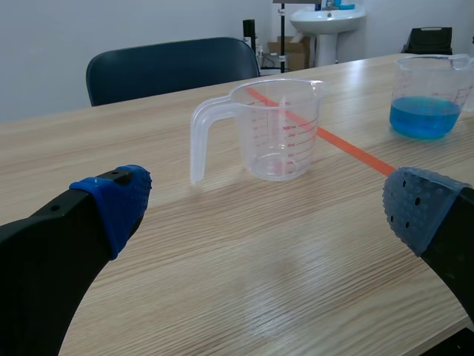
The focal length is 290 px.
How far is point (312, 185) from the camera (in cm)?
29.8
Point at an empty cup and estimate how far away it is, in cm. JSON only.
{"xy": [278, 130], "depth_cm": 26.6}
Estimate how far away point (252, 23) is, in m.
1.914
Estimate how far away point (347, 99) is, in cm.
51.8
